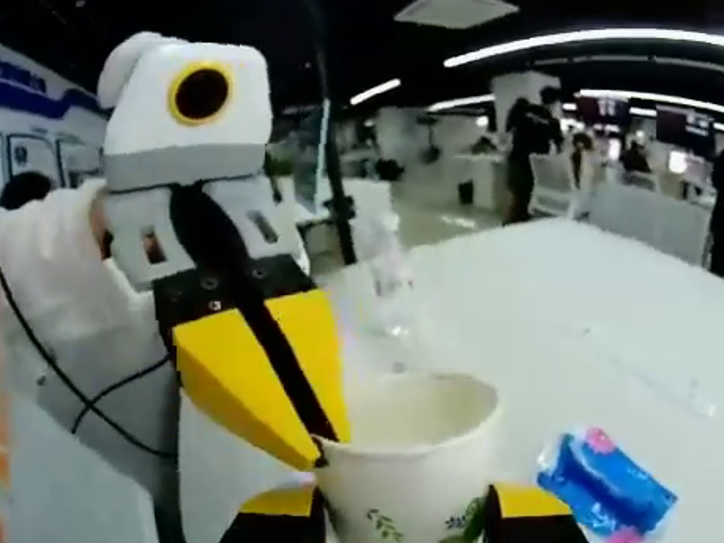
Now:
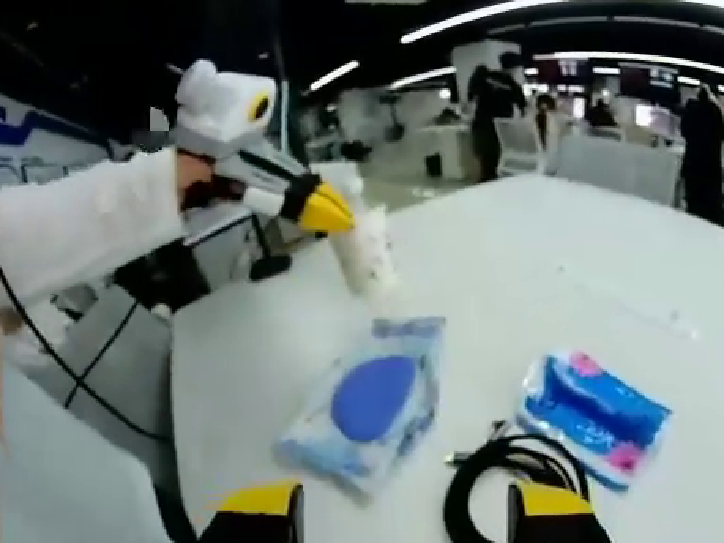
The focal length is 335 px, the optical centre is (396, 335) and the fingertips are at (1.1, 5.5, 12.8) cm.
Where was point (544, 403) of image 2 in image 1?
[556, 478]
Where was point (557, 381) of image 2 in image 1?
[571, 459]
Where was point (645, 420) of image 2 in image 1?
[650, 508]
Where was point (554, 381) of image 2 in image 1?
[568, 458]
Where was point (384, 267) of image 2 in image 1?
[407, 310]
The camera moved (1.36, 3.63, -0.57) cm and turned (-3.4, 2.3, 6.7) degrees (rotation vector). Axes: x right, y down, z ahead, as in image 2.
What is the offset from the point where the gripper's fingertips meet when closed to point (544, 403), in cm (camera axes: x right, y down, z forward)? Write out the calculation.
In image 1: (556, 478)
Lens distortion: too large to triangulate
Depth: about 27.8 cm
Right of the camera: about 13.4 cm
Down from the camera: about 6.1 cm
Offset = (right, down, depth) - fingertips = (13.4, 6.1, 27.8) - (1.1, 5.5, 12.8) = (12.3, 0.6, 15.0) cm
Is that point where the fingertips would close? no
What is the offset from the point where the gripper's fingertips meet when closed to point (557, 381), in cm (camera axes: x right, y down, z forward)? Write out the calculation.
In image 1: (571, 459)
Lens distortion: too large to triangulate
Depth: about 27.5 cm
Right of the camera: about 14.5 cm
Down from the camera: about 4.1 cm
Offset = (right, down, depth) - fingertips = (14.5, 4.1, 27.5) - (1.1, 5.5, 12.8) = (13.4, -1.4, 14.7) cm
Is that point where the fingertips would close? no
